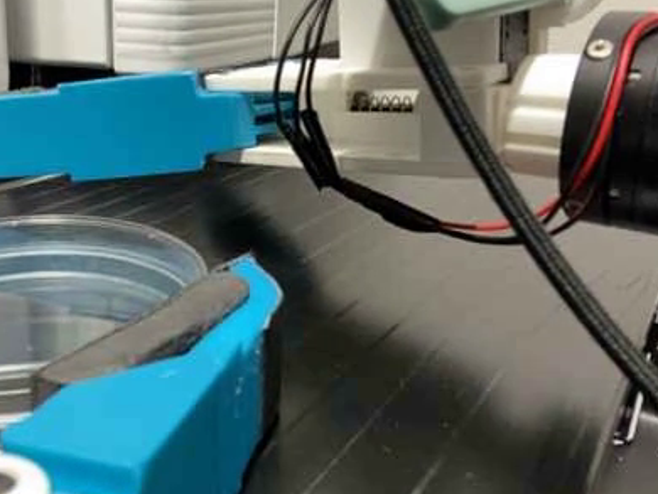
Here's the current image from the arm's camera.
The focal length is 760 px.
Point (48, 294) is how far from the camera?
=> Around 21.1 cm.
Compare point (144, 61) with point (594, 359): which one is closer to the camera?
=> Going with point (594, 359).
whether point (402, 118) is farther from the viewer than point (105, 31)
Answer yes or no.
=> no
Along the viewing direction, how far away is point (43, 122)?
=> Around 25.5 cm.
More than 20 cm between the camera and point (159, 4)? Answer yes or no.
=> yes
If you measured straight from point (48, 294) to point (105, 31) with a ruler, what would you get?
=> Just about 27.5 cm.
